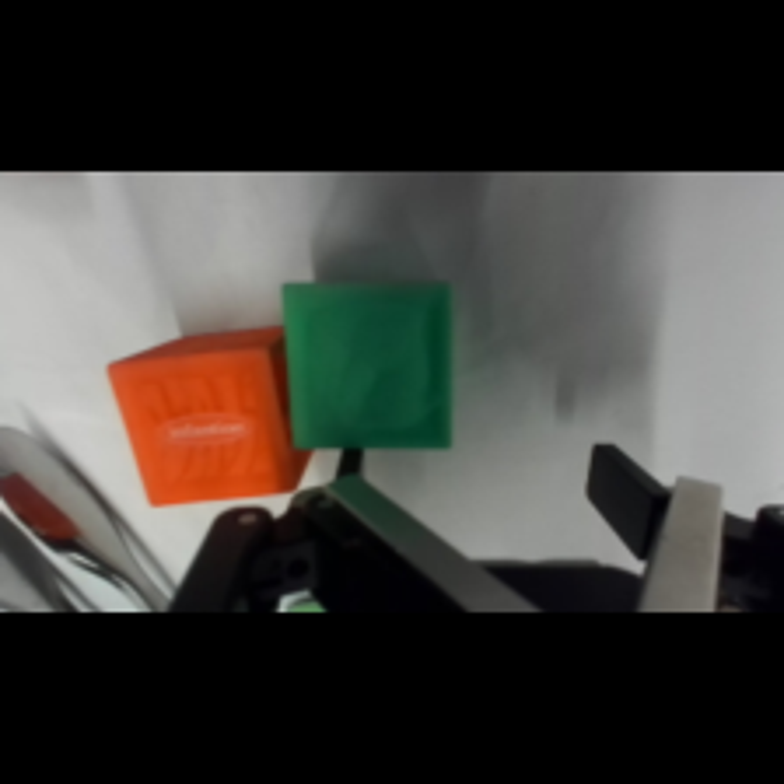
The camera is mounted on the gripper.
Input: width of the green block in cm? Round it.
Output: 5 centimetres
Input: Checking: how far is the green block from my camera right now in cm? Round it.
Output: 13 centimetres
